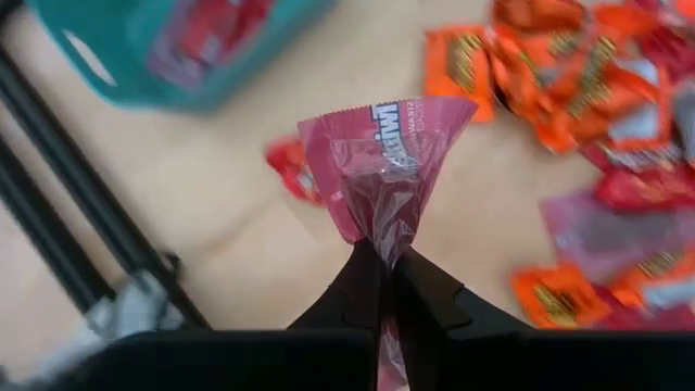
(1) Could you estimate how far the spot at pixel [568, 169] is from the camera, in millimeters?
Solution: about 266 mm
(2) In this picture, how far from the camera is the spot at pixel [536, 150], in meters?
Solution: about 0.269 m
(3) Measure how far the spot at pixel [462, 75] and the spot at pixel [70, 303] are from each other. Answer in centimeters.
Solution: about 38.2 cm
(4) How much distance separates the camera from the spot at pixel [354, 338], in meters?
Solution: about 0.035 m
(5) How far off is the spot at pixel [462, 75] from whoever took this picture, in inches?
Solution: about 10.4 in
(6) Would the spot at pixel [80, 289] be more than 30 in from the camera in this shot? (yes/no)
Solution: no
